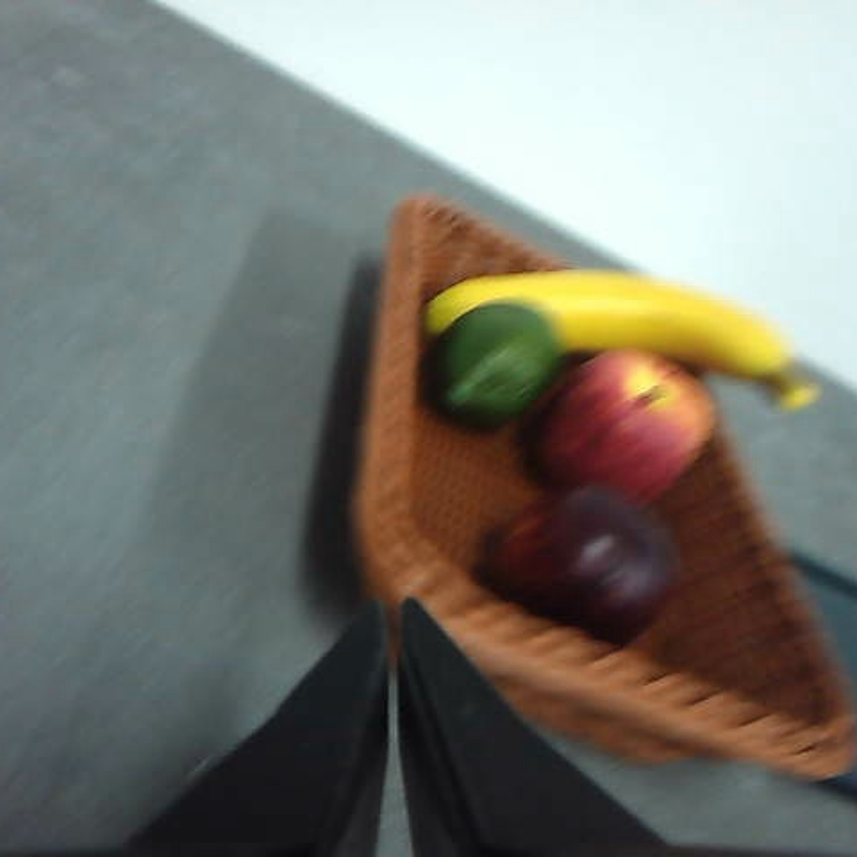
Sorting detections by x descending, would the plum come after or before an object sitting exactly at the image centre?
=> Before.
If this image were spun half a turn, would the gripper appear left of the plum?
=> No.
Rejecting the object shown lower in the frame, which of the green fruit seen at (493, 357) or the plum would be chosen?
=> The green fruit.
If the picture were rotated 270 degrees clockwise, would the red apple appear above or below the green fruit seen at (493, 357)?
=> Above.
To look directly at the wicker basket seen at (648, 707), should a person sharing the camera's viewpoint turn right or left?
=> Right.
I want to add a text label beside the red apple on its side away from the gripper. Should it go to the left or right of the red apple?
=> Right.
